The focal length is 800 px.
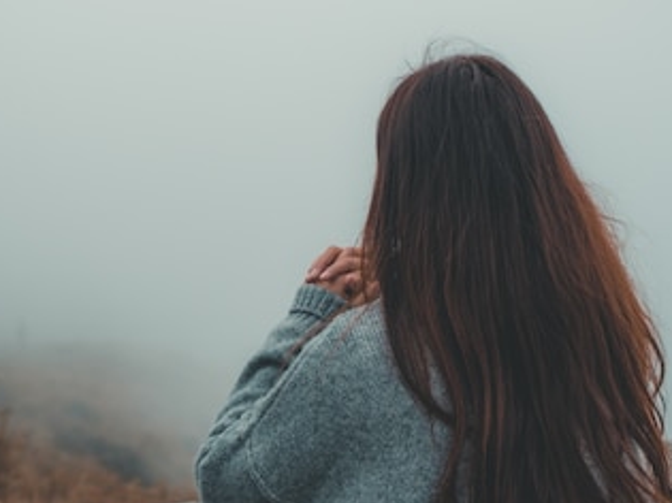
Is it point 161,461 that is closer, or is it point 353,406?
point 353,406

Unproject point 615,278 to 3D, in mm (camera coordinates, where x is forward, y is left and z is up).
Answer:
(1251, -417, -39)

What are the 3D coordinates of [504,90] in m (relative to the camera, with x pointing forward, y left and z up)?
(1.22, -0.25, 0.24)

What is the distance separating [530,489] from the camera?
44.8 inches

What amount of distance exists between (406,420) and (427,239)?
26 centimetres

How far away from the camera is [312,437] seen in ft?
3.73

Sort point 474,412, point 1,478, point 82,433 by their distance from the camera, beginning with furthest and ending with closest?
1. point 82,433
2. point 1,478
3. point 474,412

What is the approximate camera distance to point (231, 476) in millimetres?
1216

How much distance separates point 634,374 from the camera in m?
1.25

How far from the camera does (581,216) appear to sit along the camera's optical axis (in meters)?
1.22

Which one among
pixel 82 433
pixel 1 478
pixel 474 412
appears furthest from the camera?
pixel 82 433

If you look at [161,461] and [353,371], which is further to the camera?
[161,461]

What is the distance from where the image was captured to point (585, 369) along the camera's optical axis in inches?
46.3

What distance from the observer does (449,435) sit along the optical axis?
3.74ft

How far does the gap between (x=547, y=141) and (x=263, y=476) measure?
2.13 ft

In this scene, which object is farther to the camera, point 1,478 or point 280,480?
point 1,478

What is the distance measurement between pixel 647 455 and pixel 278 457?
0.56 meters

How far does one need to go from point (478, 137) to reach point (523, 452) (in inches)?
17.7

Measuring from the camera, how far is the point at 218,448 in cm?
123

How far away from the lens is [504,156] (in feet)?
3.91

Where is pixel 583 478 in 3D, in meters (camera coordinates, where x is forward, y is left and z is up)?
(1.17, -0.34, -0.32)

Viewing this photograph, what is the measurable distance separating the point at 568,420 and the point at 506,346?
14cm

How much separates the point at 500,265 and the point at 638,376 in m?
0.29
